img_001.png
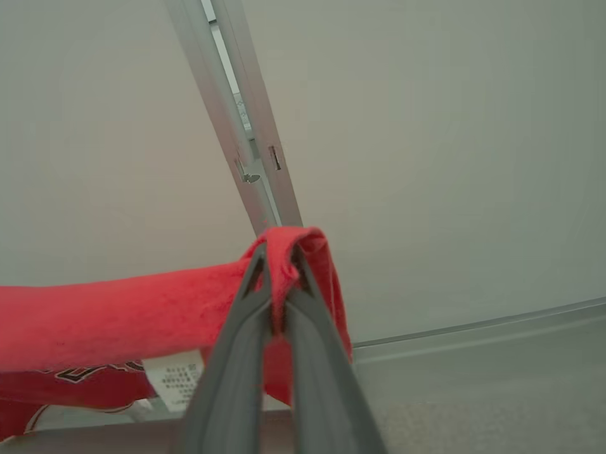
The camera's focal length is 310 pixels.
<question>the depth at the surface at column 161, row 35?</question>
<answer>25.7 cm.</answer>
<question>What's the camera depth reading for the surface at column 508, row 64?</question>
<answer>I'd say 27.5 cm.</answer>
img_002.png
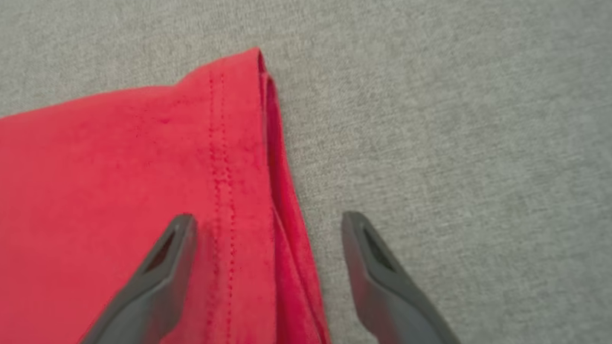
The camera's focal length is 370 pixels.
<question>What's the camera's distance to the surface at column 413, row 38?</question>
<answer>About 14.3 cm.</answer>
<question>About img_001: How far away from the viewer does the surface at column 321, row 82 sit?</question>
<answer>28.8 cm from the camera.</answer>
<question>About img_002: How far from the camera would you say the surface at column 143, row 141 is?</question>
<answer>It's 13.0 cm away.</answer>
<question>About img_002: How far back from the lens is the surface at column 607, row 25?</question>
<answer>Around 13.9 cm.</answer>
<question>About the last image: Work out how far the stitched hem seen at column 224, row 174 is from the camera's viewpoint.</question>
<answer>Roughly 12.0 cm from the viewpoint.</answer>
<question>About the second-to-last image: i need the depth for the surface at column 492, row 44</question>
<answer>26.7 cm, roughly.</answer>
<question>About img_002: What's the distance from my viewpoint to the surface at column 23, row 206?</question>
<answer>I'd say 12.7 cm.</answer>
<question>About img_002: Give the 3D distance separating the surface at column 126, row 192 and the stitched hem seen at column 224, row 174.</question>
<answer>My estimate is 3.9 cm.</answer>
